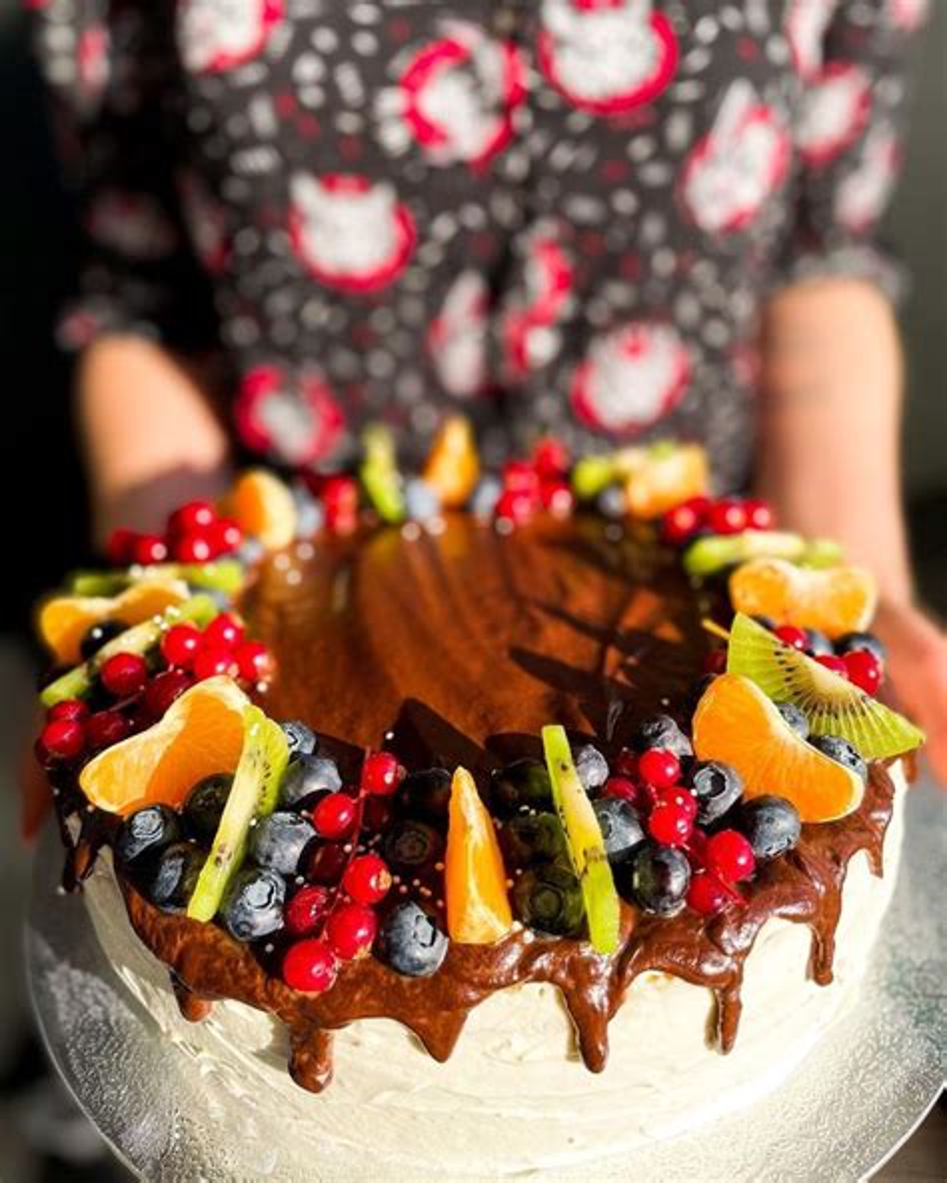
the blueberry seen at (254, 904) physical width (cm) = 1.6
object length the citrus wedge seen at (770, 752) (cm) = 3.9
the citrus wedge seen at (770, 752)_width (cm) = 1.7
